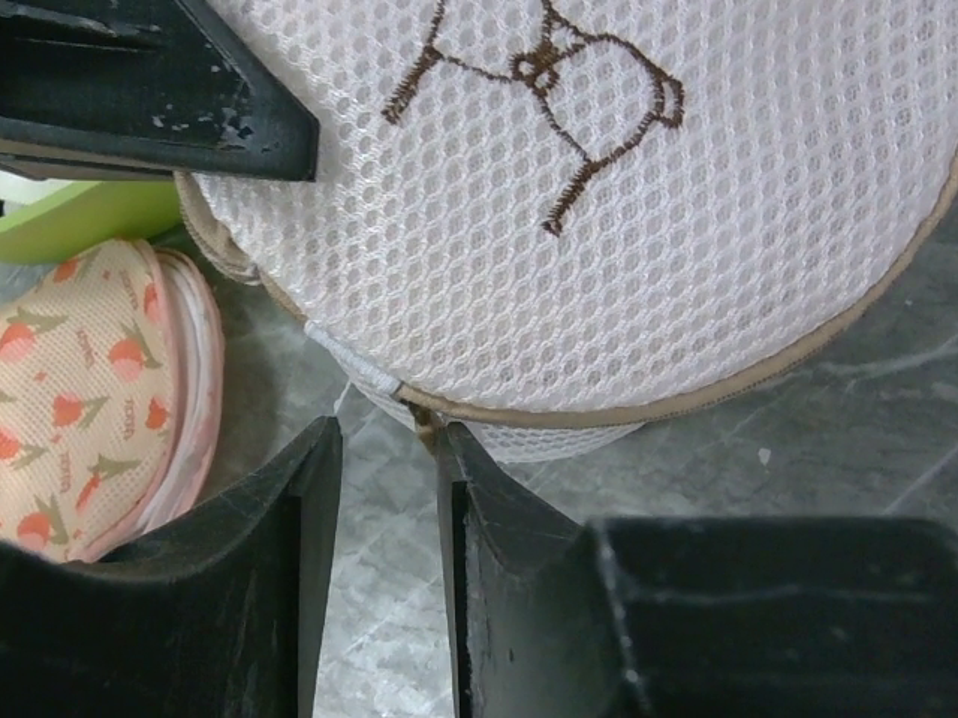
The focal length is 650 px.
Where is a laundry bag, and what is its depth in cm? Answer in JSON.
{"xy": [636, 186], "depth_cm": 12.7}
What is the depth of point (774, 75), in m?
0.123
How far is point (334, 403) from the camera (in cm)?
29.5
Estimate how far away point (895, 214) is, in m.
0.126
